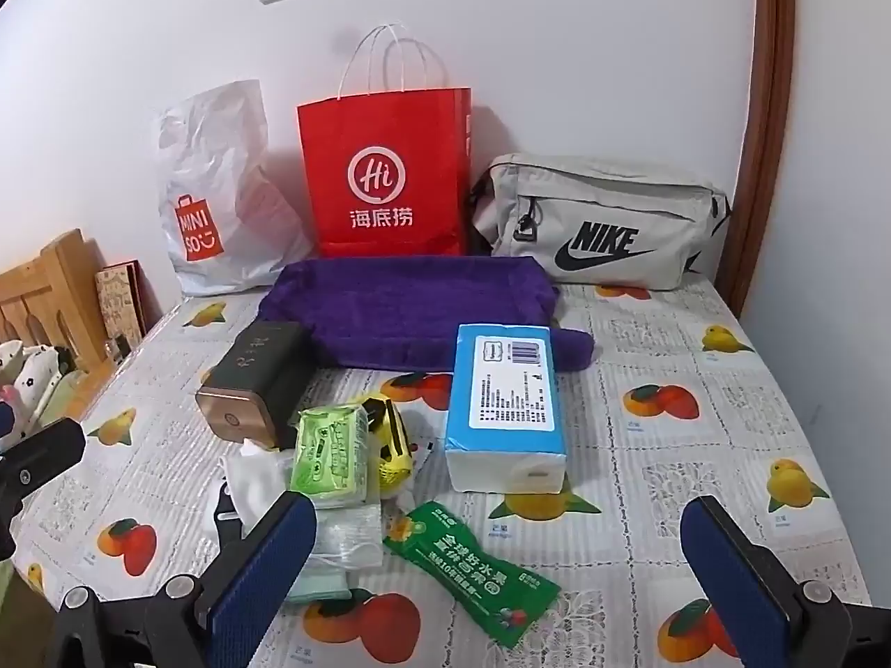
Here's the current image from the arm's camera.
Operator: Do you know how wide the blue tissue pack @ (503, 435) is? Give it in centimeters.
Robot: 8.6 centimetres
Operator: If I'm looking through this camera, how far away is the blue tissue pack @ (503, 435)? Give it in centimeters.
Robot: 31.0 centimetres
Operator: How far is it from the grey Nike bag @ (596, 221) over to the purple towel @ (371, 312)? Give it in centimeters.
Robot: 32.6 centimetres
